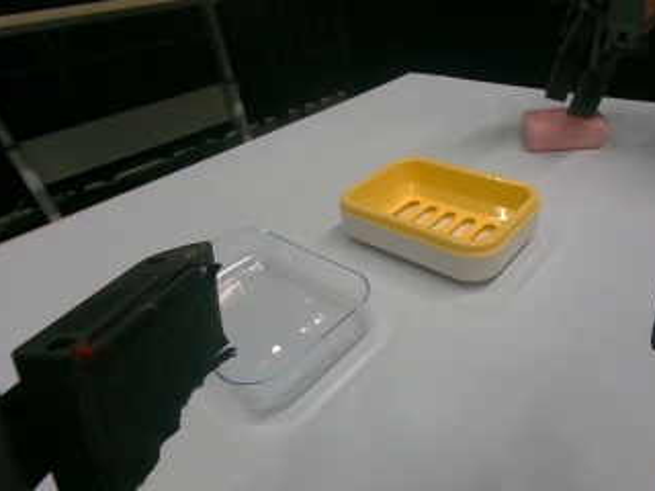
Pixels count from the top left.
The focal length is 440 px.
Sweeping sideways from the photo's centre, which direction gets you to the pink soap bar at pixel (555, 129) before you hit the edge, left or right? right
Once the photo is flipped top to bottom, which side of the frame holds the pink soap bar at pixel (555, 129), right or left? right
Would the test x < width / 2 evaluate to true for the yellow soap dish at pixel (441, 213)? no
